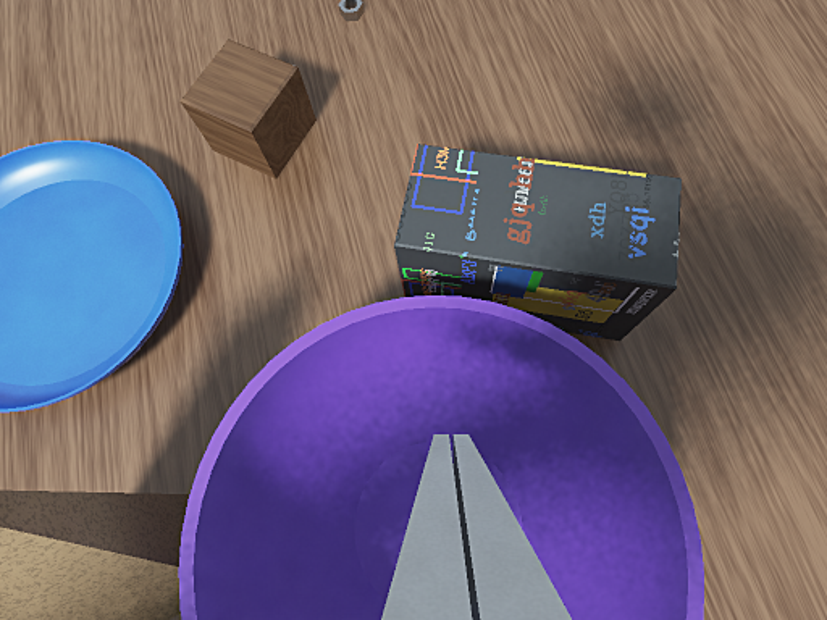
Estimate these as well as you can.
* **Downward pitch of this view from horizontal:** 70 deg
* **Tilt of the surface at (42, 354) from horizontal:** 0 deg
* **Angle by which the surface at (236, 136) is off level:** 90 deg
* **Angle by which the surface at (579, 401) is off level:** 70 deg
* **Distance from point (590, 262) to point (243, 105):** 7 inches
